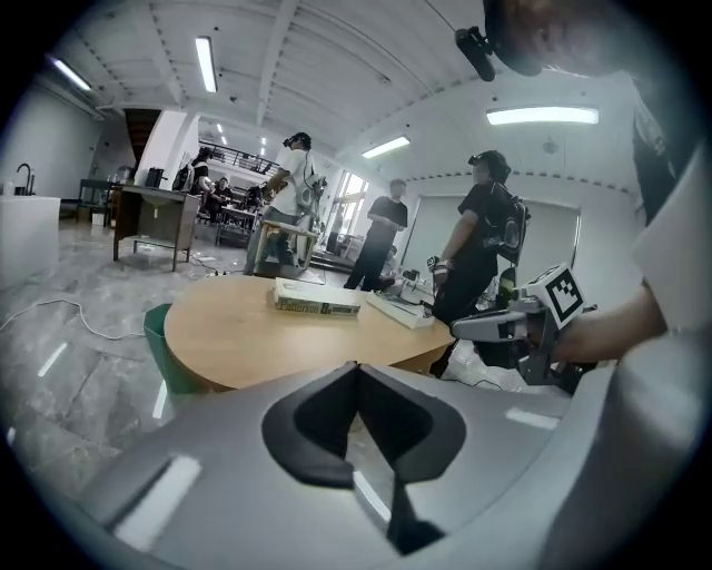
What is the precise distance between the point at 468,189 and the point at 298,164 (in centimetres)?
348.0

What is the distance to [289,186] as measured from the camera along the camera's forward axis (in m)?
1.297

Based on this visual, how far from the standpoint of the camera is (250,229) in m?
3.495

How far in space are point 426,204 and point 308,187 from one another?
3605 millimetres

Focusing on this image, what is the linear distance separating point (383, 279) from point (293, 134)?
3.833 metres

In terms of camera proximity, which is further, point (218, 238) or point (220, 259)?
point (218, 238)

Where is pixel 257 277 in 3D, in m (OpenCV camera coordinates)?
(-0.371, -0.017, 0.581)

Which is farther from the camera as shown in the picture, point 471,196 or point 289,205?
point 289,205

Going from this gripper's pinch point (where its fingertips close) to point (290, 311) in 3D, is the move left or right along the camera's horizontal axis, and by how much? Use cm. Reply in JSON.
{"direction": "left", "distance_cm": 18.1}

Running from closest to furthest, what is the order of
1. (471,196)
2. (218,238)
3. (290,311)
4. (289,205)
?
(290,311) → (471,196) → (289,205) → (218,238)

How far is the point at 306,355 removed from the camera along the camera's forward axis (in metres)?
0.282

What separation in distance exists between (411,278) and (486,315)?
3.405 meters

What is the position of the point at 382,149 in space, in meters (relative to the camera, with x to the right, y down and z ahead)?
(0.473, -2.396, 2.549)

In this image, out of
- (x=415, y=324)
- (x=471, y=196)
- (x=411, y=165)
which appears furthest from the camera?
(x=411, y=165)

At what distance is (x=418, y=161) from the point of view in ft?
10.124

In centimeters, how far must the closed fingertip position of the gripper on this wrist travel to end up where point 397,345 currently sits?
35.1

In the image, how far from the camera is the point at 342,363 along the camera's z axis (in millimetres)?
290

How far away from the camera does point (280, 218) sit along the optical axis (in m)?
1.351

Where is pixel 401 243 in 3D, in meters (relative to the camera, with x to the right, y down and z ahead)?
(1.240, -1.076, 4.459)

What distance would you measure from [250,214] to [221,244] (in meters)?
0.895

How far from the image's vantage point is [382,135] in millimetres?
2554

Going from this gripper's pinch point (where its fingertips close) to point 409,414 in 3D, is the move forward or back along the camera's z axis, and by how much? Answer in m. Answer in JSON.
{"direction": "back", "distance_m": 0.048}

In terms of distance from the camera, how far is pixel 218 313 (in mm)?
297

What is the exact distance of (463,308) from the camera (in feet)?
2.971

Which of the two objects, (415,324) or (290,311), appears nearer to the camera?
(290,311)

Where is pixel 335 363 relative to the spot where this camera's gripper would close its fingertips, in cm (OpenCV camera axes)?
(-4.5, 9.4, 17.6)

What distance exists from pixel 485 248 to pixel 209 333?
1.141m
